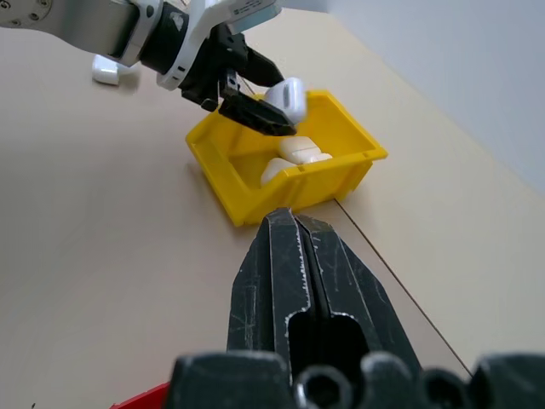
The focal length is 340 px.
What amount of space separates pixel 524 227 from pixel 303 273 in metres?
0.544

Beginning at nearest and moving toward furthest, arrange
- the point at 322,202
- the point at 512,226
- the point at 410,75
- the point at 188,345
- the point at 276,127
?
the point at 188,345 < the point at 276,127 < the point at 322,202 < the point at 512,226 < the point at 410,75

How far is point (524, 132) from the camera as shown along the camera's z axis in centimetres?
54.8

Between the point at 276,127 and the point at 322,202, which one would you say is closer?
the point at 276,127

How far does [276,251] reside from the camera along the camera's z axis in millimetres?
69

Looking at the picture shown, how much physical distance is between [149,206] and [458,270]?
1.123 ft

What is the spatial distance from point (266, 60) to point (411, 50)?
1.603ft

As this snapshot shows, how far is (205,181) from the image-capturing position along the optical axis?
353mm

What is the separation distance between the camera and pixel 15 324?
0.729 ft

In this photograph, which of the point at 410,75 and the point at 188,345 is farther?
the point at 410,75

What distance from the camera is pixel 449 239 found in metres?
0.413

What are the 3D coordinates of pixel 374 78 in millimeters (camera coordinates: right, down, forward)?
(215, -254, 680)

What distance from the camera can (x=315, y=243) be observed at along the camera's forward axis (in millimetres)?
73

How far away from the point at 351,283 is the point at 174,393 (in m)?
0.036

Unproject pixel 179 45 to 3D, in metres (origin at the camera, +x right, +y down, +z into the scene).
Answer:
(-0.069, -0.124, 0.262)

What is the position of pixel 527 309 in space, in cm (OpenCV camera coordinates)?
(28.8, 11.7, 37.0)

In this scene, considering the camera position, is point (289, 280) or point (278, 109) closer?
point (289, 280)

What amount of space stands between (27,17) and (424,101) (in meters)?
0.661

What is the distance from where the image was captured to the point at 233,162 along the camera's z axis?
379mm

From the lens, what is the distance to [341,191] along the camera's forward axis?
385 mm

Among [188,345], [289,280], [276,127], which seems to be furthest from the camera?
[276,127]

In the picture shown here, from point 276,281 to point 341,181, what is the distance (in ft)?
1.014

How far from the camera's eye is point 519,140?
0.556 meters
